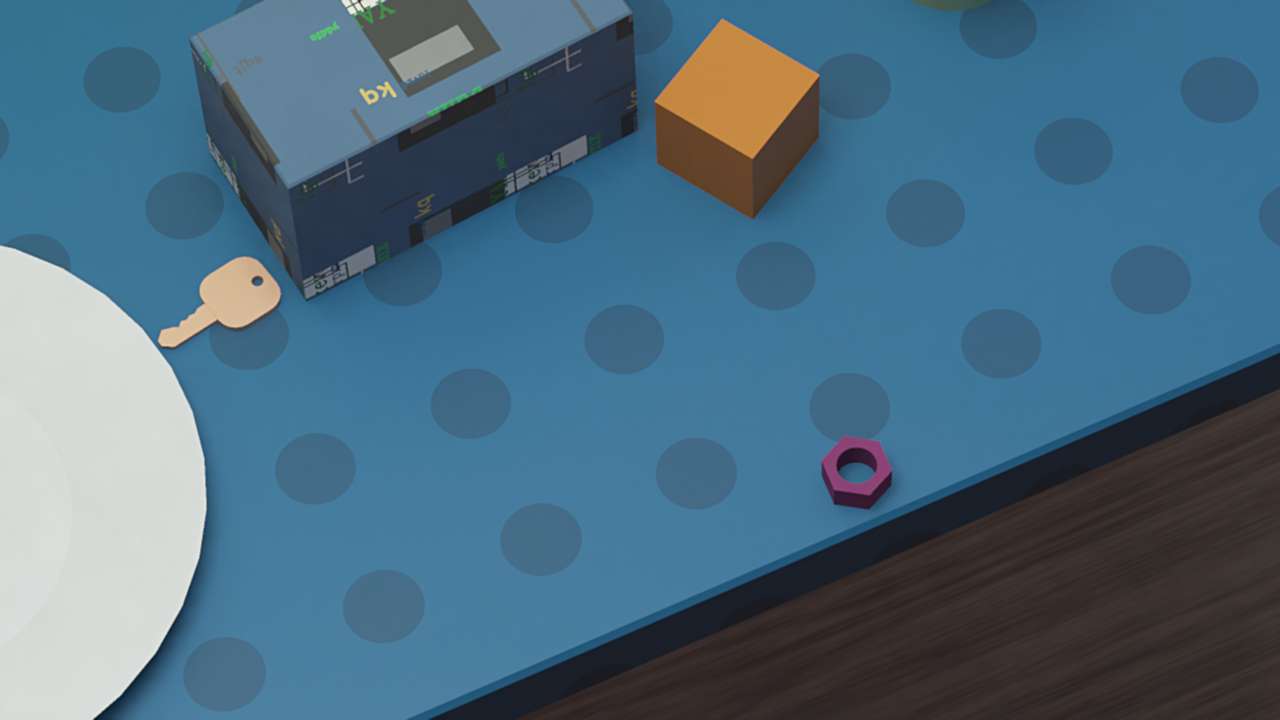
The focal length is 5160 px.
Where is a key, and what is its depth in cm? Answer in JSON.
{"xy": [228, 302], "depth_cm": 164.5}
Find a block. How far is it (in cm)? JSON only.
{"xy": [737, 119], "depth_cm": 163.3}
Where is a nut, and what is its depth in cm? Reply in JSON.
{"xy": [862, 455], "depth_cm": 161.0}
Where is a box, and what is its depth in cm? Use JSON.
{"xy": [403, 115], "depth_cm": 159.8}
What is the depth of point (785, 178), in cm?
166.6
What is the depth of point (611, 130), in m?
1.67
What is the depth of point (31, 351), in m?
1.63
